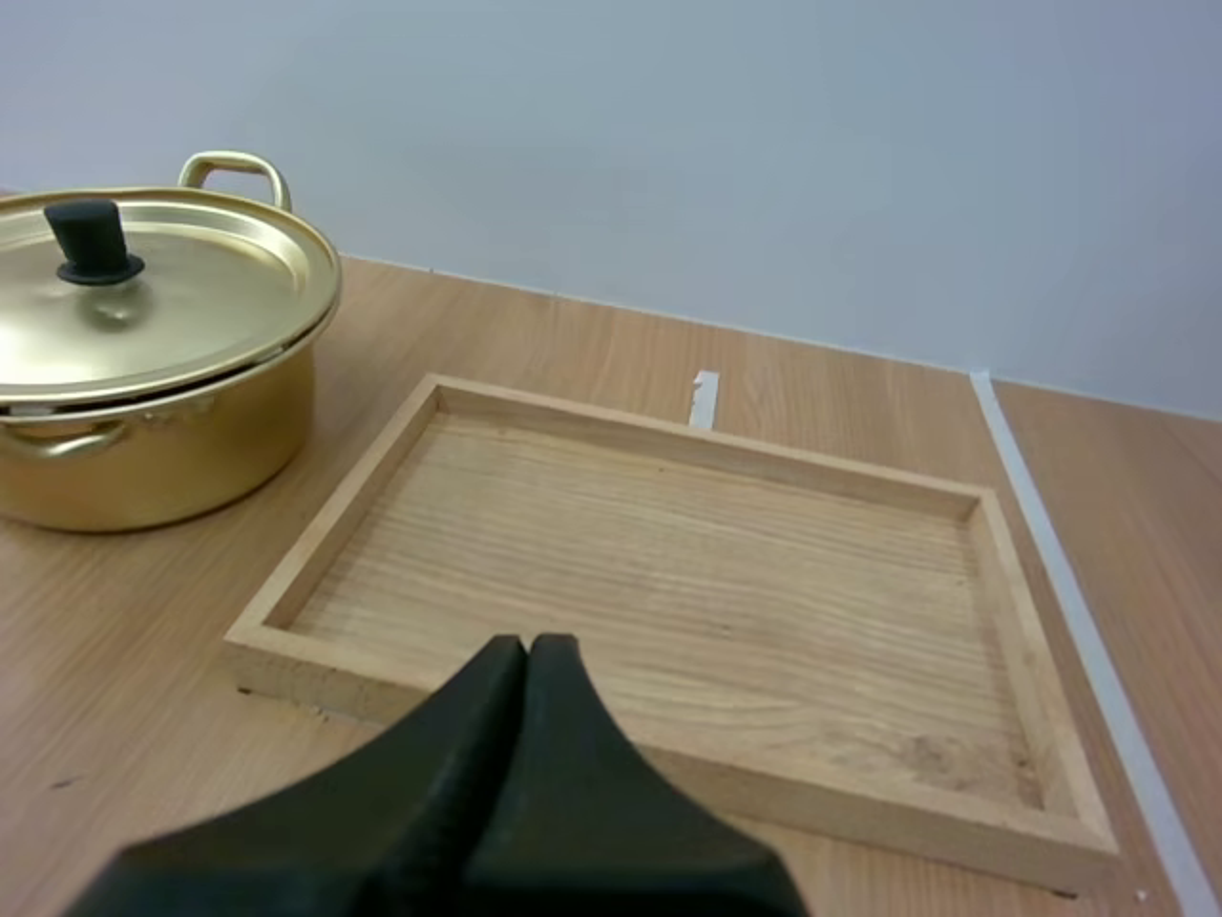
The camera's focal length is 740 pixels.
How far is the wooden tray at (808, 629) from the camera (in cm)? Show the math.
Real size ≈ 26.2 cm
Edges: (311, 522), (1064, 699)
Size in pixels = √((1064 − 311)² + (699 − 522)²) = 774 px
Distance = focal length × real size ÷ size in pixels = 740 × 26.2 ÷ 774 = 25.0 cm
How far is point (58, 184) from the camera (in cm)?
48.9
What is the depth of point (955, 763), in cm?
23.4
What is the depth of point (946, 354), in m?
0.45
